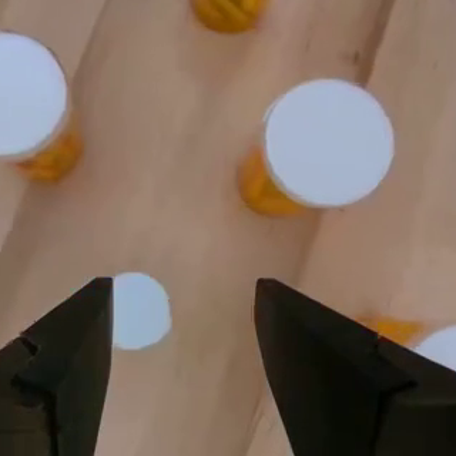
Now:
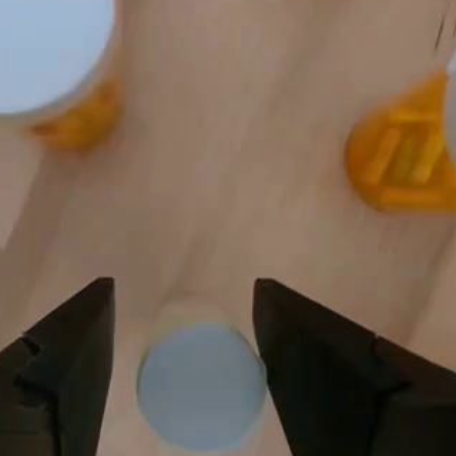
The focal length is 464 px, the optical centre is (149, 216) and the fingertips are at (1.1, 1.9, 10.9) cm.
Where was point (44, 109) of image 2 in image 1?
[28, 150]
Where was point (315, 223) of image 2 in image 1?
[220, 225]
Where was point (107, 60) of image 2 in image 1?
[65, 119]
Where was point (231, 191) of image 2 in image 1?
[160, 206]
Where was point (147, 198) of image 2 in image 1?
[101, 213]
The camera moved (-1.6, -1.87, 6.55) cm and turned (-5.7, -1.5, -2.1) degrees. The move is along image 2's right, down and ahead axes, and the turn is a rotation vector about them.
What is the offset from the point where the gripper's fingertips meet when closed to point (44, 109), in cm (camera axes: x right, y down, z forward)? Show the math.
In image 1: (28, 150)
Lens distortion: small
Corrected for the turn = (28, 150) rotated by (5.7, 1.5, 2.1) degrees = (42, 98)
Parallax in y = 98 - 109 = -11 px
Pixels from centre = 98 - 216 = -118 px
Depth = (focal length * move down - pixels from centre * move ahead) / parallax = (464 * (-1.87) - (-118) * 6.55) / (-11) = (-867.68 - (-772.9)) / (-11) = -94.78 / (-11) = 8.6 cm
Right of the camera = (x - centre x) * depth / focal length = (44 - 149) * 8.6 / 464 = -1.9 cm
Down from the camera = (y - centre y) * depth / focal length = (109 - 216) * 8.6 / 464 = -2.0 cm
From the fingertips = (right, down, depth) - fingertips = (-1.9, -2.0, 8.6) - (1.1, 1.9, 10.9) = (-3.0, -3.9, -2.3) cm
Between the fingers? no
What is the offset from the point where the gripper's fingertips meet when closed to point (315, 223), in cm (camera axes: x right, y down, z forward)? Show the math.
In image 1: (220, 225)
Lens distortion: small
Corrected for the turn = (220, 225) rotated by (5.7, 1.5, 2.1) degrees = (233, 182)
Parallax in x = 233 - 315 = -82 px
Pixels from centre = 233 - 149 = 84 px
Depth = (focal length * move right - pixels from centre * move ahead) / parallax = (464 * (-1.6) - 84 * 6.55) / (-82) = (-742.4 - 550.2) / (-82) = -1292.6 / (-82) = 15.8 cm
Right of the camera = (x - centre x) * depth / focal length = (315 - 149) * 15.8 / 464 = 5.7 cm
Down from the camera = (y - centre y) * depth / focal length = (223 - 216) * 15.8 / 464 = 0.2 cm
From the fingertips = (right, down, depth) - fingertips = (5.7, 0.2, 15.8) - (1.1, 1.9, 10.9) = (4.6, -1.7, 4.9) cm
Between the fingers? no
